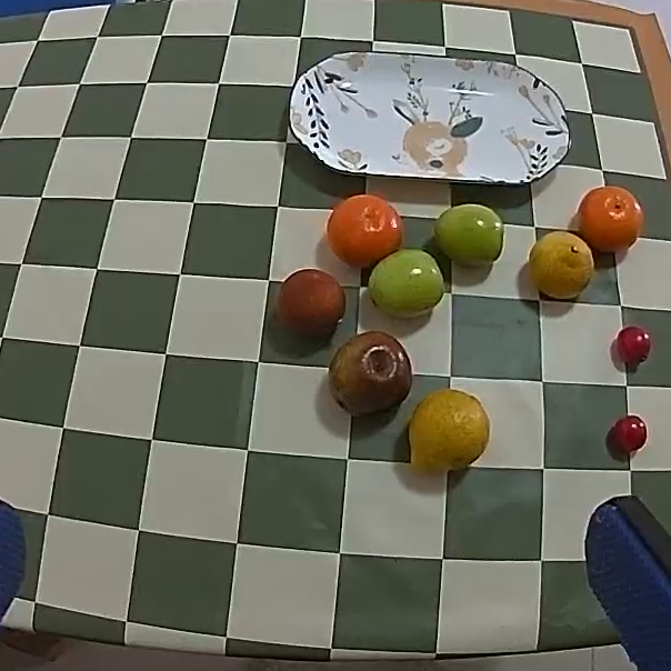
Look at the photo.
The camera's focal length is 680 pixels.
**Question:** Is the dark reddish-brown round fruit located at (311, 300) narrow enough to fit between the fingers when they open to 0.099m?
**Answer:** yes

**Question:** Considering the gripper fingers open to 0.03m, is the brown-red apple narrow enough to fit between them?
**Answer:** no

